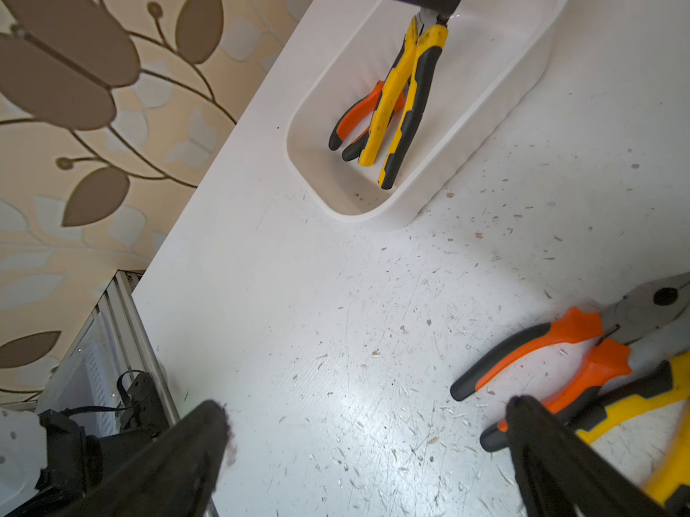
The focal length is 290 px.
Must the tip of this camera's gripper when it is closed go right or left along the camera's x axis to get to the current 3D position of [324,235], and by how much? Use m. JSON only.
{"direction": "left", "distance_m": 0.027}

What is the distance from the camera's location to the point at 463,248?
0.24m

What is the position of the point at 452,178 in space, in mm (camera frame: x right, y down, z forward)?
(99, -69, 258)

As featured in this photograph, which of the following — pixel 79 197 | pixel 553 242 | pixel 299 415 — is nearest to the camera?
pixel 553 242

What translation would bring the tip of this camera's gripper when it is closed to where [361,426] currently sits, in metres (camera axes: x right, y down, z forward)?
(0.009, 0.085, 0.155)

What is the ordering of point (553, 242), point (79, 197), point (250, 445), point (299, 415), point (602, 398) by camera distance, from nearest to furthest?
point (602, 398) < point (553, 242) < point (299, 415) < point (250, 445) < point (79, 197)

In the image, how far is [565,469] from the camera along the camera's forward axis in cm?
6.7

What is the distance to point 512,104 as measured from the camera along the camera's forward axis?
23.6 centimetres

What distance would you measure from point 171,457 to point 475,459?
8.12 inches

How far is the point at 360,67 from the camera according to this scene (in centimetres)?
30.9

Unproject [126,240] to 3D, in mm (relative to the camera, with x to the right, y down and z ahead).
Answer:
(-385, -31, 535)

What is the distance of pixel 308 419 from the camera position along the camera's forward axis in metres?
0.28

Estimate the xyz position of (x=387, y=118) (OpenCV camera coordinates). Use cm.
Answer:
(4.3, -12.7, 27.7)

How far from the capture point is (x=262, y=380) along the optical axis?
1.044 feet

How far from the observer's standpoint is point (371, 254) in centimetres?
28.4

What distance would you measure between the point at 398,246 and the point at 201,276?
295mm

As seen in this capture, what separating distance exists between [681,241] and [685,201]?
0.03 metres

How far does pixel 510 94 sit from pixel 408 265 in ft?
0.51

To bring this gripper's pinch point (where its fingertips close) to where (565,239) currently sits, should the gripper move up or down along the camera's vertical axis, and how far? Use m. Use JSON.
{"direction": "up", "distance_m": 0.062}

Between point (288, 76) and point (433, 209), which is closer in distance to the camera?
point (433, 209)

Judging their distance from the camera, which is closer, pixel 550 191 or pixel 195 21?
pixel 550 191

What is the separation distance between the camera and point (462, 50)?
0.914ft

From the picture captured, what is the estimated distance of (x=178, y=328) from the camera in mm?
420

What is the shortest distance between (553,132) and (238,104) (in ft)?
1.63

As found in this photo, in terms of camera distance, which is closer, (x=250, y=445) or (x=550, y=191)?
(x=550, y=191)

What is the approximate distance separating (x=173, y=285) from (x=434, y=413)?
1.326ft

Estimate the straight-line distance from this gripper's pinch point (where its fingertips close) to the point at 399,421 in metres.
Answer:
0.16
